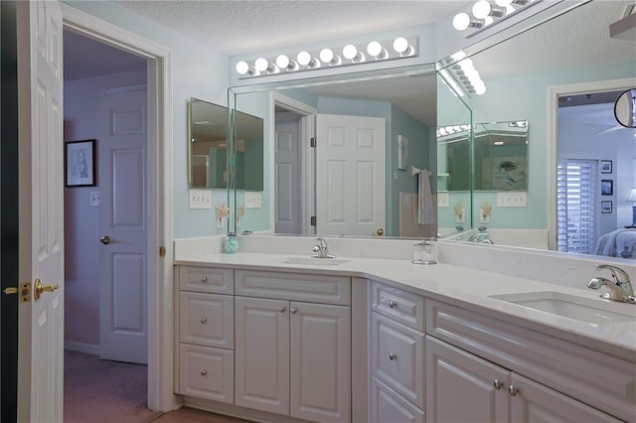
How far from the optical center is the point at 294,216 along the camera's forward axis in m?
3.04

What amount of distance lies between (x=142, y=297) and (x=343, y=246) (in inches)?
62.5

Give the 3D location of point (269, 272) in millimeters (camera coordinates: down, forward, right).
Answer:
(316, 2422, -249)

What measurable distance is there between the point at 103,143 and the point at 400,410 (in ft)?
9.48

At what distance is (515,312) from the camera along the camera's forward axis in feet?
4.38

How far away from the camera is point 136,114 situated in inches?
136

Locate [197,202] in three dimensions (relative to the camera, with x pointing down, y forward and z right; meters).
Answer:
(-0.06, 2.88, -0.74)

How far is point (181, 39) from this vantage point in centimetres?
279

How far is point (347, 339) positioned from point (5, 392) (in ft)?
4.54

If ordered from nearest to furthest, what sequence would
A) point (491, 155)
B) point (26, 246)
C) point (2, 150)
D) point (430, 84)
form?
1. point (26, 246)
2. point (2, 150)
3. point (491, 155)
4. point (430, 84)

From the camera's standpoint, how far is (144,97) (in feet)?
11.3

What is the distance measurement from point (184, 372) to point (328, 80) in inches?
76.3

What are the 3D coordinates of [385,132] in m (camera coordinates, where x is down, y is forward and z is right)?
(-0.47, 2.77, 0.40)

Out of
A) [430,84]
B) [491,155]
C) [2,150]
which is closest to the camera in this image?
[2,150]

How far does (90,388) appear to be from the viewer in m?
2.96

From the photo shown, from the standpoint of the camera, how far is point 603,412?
3.57 feet

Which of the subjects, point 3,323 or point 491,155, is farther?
point 491,155

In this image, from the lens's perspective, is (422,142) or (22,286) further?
(422,142)

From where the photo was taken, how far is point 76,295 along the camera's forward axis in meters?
3.79

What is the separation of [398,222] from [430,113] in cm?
65

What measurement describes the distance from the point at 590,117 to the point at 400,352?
1.14 meters

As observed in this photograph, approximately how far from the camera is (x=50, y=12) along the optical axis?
1.73m
